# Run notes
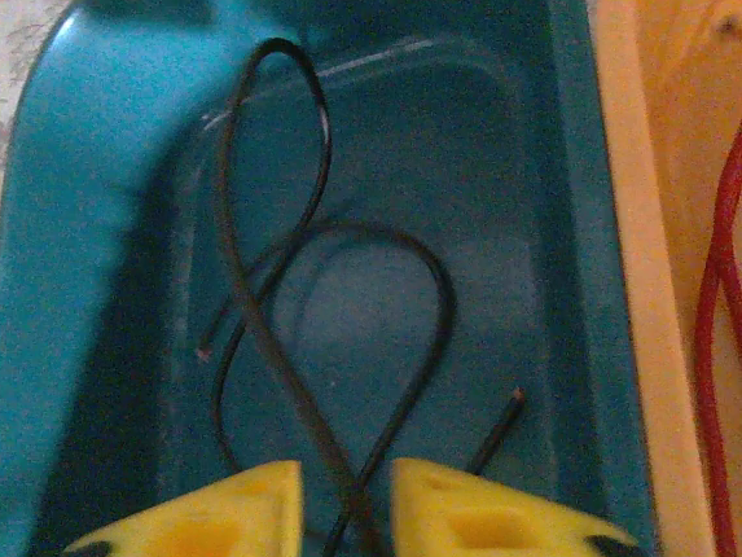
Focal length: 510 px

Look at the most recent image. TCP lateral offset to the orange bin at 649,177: 0.043 m to the right.
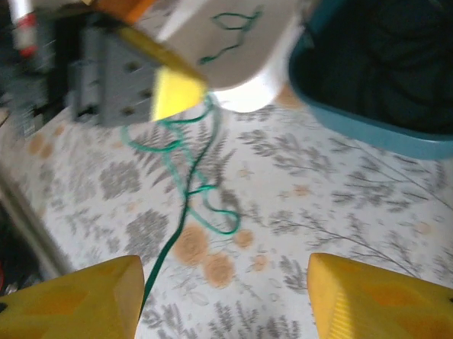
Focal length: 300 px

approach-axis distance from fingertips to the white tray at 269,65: 0.204 m.
